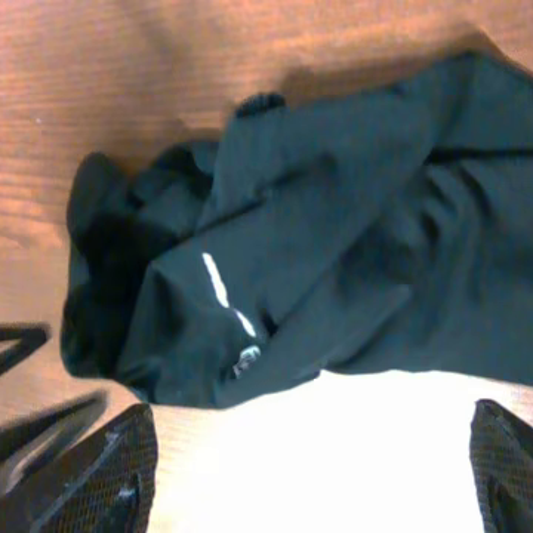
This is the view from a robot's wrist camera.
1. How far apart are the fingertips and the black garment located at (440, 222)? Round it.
20cm
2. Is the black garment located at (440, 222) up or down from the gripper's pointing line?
down
